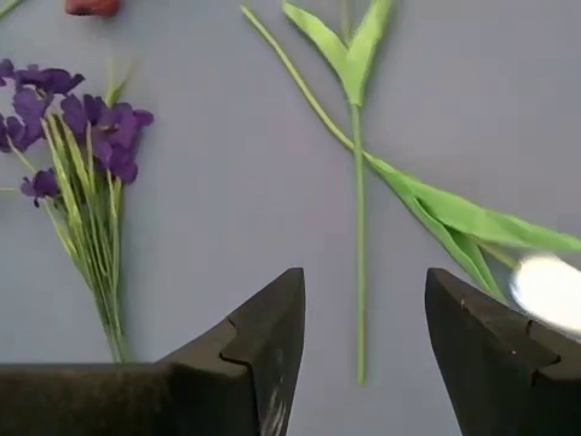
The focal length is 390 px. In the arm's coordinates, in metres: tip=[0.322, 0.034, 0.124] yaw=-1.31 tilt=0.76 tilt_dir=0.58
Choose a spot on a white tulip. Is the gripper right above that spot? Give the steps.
White tulip: pixel (562, 297)
Going straight down, the gripper lands at: (413, 326)
Error right in the picture ≈ 0.069 m
Error up in the picture ≈ 0.007 m
Picture right, in the arm's axes = (cos(yaw), sin(yaw)) = (cos(-1.31), sin(-1.31)) = (0.258, -0.966)
Picture up, in the arm's axes = (-sin(yaw), cos(yaw)) = (0.966, 0.258)
Move = error right × picture right + error up × picture up = 0.069 × (0.258, -0.966) + 0.007 × (0.966, 0.258) = (0.025, -0.065) m
Target = tip + move = (0.322, 0.034) + (0.025, -0.065) = (0.347, -0.031) m
Length of the move = √(0.025² + (-0.065)²) = 0.070 m
Lined up (within 0.02 m)? 0.070 ≥ 0.02, so no
